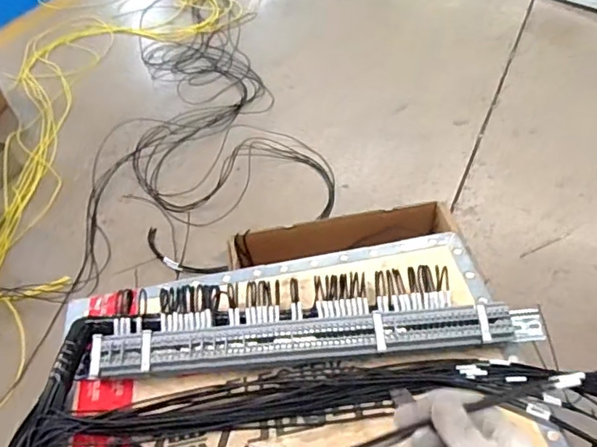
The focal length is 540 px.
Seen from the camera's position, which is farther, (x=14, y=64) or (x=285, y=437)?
(x=14, y=64)

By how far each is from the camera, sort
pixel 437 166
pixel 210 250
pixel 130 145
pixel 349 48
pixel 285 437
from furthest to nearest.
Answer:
pixel 349 48
pixel 130 145
pixel 437 166
pixel 210 250
pixel 285 437

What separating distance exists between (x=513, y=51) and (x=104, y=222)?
1489 millimetres

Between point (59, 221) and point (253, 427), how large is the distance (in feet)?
3.440

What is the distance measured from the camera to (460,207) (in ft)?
4.412

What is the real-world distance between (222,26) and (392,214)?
1500mm

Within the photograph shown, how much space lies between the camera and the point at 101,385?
1.983 ft

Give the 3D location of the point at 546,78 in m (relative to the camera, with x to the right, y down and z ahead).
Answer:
(0.805, -0.473, 1.745)

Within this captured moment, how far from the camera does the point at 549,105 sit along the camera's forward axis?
1641mm

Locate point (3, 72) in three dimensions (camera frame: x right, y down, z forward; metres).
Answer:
(-1.060, -0.541, 1.931)

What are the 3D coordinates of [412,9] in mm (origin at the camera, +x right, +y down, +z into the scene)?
(469, -885, 2218)

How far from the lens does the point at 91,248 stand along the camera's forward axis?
132.0 cm

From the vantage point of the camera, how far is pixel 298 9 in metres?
2.264

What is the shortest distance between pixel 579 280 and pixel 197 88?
1.299m

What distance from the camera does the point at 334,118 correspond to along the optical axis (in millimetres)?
1662

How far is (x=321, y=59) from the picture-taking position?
195.0 centimetres

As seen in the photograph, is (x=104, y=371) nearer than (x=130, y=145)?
Yes

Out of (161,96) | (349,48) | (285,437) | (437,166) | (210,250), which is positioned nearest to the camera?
(285,437)

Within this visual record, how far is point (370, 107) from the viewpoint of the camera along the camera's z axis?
67.52 inches

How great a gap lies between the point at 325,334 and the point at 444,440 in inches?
8.13

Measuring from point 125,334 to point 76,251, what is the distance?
0.798 meters

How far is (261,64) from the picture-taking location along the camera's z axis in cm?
193.7

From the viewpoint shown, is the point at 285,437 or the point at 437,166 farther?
the point at 437,166
